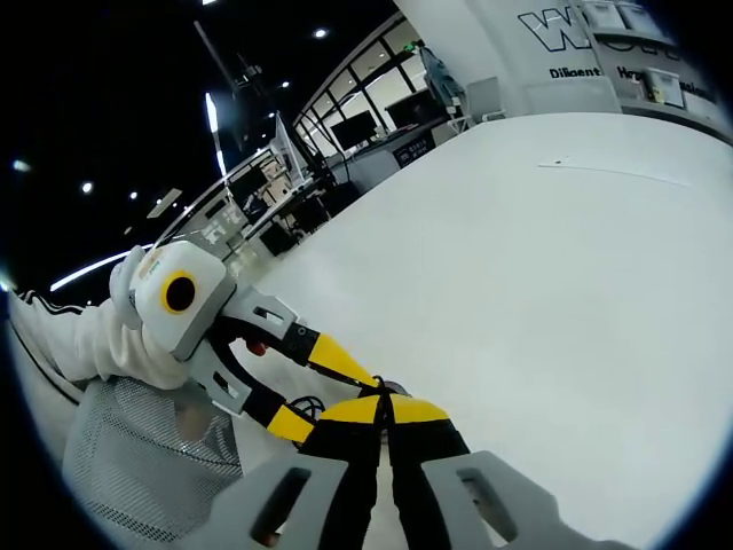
Question: Is pixel (559, 378) farther from the camera than pixel (369, 416)?
Answer: yes

Question: which is nearer, pixel (385, 335) or pixel (282, 317)
Answer: pixel (282, 317)

Question: Say how far pixel (282, 317) is from pixel (514, 449).
Answer: roughly 0.169 m

Question: Pixel (446, 217): more than 0.4 m from the lens or not?
Answer: no

Question: depth from camera for pixel (341, 330)
Answer: roughly 0.244 m

Question: In this photo, does pixel (514, 449) lie less than 0.2 m from the point the shot was taken from?
Answer: yes

